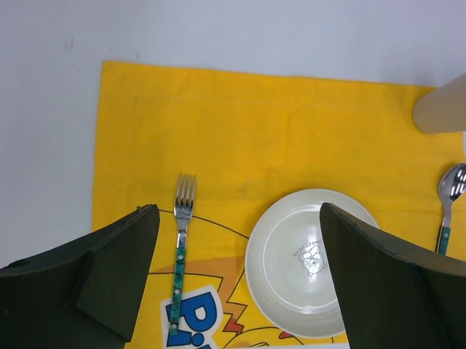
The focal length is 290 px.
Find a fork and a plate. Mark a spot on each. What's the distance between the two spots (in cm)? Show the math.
Fork: at (186, 182), depth ≈ 39.1 cm
Plate: at (290, 283), depth ≈ 39.5 cm
Difference in the image plane ≈ 20.2 cm
Depth difference = 39.5 - 39.1 = 0.4 cm
Straight-line distance = √(difference in the image plane² + depth difference²) = √(20.2² + 0.4²) = 20.2 cm
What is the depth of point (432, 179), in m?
0.431
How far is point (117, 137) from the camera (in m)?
0.386
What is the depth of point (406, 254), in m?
0.081
